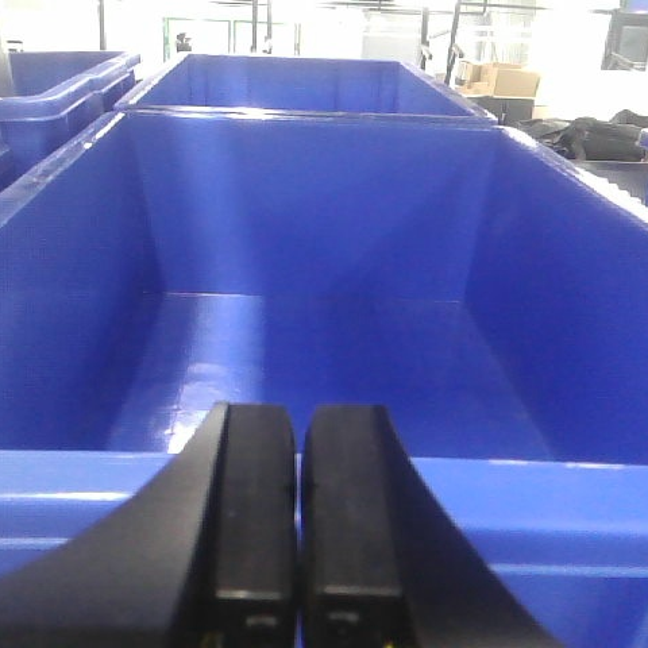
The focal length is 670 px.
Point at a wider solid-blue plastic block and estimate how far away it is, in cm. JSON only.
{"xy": [196, 80], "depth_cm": 94.0}
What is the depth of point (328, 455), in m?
0.103
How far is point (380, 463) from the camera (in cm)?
10.1
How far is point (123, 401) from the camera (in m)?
0.467
